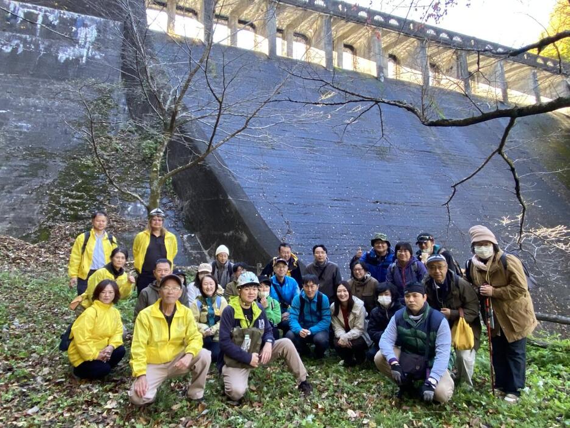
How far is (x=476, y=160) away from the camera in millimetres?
15123

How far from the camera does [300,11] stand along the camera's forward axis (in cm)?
1952

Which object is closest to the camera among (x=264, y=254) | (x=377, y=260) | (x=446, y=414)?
(x=446, y=414)

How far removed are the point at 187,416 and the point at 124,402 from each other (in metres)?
0.60

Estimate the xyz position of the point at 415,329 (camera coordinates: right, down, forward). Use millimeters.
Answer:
(1155, 1023, 3655)

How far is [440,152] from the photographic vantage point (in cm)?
1476

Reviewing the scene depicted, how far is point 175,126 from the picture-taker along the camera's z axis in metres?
7.14

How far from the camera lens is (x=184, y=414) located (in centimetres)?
352

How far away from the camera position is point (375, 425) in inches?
134

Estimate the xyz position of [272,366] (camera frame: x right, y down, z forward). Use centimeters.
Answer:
(-14, 165, 448)

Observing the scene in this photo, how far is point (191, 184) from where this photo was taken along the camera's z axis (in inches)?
402

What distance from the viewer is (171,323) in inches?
142

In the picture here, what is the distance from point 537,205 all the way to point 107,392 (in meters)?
14.1

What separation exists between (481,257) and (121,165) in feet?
30.4

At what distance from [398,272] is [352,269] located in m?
0.55

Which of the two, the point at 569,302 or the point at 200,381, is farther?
the point at 569,302

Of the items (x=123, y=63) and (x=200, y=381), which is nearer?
(x=200, y=381)

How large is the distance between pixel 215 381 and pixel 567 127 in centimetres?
2514

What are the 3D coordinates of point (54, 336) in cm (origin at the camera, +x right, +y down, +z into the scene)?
(-278, 148, 499)

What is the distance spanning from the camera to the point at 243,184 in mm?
9398

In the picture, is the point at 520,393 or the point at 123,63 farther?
the point at 123,63

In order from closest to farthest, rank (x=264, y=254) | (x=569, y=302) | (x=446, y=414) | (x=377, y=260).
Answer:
(x=446, y=414)
(x=377, y=260)
(x=264, y=254)
(x=569, y=302)

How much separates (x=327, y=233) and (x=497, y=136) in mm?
13126
